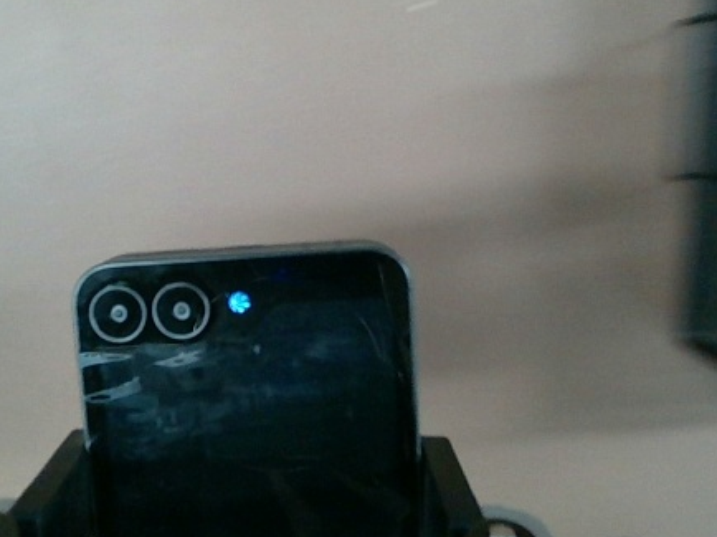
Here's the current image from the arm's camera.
- the small squarish black flip phone at 246,438 vs the spot at 218,166 farther: the spot at 218,166
- the spot at 232,235-the spot at 714,476 closer to camera: the spot at 232,235
- range to the spot at 379,251: 13.3 centimetres
- 3D distance between the spot at 232,235 and the small squarish black flip phone at 246,438: 22.9 centimetres
